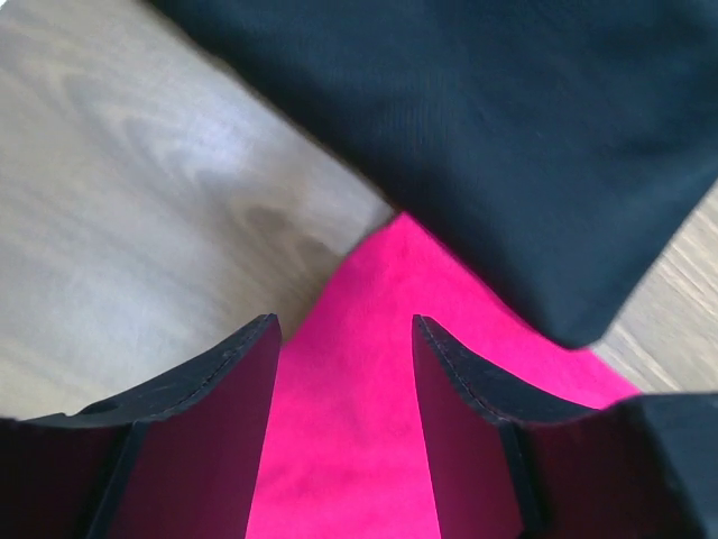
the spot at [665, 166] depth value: 6in
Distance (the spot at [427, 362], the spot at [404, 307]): 3in
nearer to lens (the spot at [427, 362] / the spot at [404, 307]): the spot at [427, 362]
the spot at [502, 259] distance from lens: 6in
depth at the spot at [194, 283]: 7in
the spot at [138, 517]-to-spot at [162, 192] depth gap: 4in
